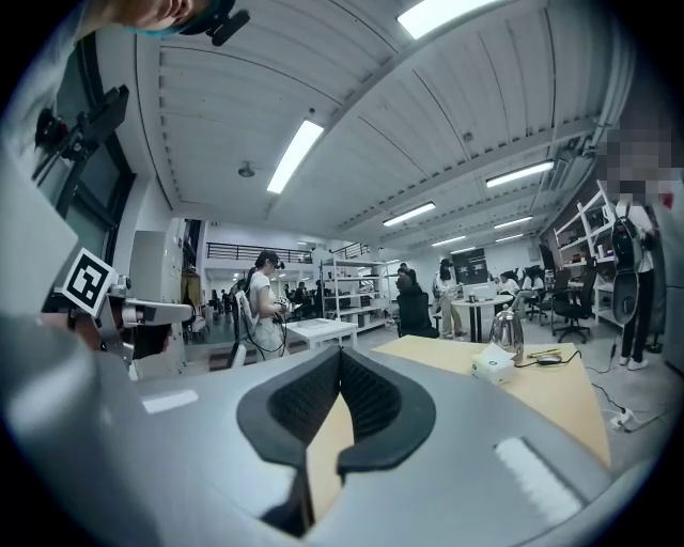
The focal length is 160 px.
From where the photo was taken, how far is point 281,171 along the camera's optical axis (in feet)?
5.282

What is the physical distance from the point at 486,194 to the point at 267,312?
14.855 ft

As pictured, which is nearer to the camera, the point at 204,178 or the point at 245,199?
the point at 204,178

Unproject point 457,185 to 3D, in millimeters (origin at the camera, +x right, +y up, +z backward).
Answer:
(2168, 1556, -2482)

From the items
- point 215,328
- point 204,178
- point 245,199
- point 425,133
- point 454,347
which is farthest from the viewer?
point 215,328

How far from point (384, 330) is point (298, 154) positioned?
3987 mm

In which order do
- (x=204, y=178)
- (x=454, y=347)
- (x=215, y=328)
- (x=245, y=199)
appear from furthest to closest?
(x=215, y=328)
(x=245, y=199)
(x=204, y=178)
(x=454, y=347)

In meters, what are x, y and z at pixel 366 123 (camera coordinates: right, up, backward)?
(0.247, 1.591, -1.418)

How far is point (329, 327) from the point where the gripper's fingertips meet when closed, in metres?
1.589

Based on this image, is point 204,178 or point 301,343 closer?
point 204,178

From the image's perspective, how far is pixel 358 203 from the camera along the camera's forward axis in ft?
10.373

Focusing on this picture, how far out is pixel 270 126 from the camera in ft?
4.301

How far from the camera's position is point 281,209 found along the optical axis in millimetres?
3126

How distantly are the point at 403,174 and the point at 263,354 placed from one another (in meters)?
2.999

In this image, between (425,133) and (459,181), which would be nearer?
(425,133)

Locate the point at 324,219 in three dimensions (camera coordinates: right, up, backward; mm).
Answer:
(-467, 1159, -3793)

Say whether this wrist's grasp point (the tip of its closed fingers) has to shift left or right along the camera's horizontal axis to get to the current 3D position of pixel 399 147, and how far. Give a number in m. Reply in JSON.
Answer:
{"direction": "right", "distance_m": 0.737}

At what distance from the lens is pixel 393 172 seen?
2.259 m

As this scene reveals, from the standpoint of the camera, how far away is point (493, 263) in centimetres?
388.0

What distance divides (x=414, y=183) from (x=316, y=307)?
12.412 ft

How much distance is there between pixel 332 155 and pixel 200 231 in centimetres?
740.0

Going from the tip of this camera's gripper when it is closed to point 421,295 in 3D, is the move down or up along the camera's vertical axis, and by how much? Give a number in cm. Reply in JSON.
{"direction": "down", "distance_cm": 39.4}

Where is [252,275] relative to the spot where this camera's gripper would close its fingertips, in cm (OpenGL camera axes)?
(-83.0, -1.9, -126.0)

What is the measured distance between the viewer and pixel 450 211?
3.524 meters

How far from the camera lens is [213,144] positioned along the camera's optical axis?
131.6cm

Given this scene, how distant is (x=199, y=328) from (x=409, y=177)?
15.551 ft

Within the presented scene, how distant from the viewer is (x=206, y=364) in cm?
181.3
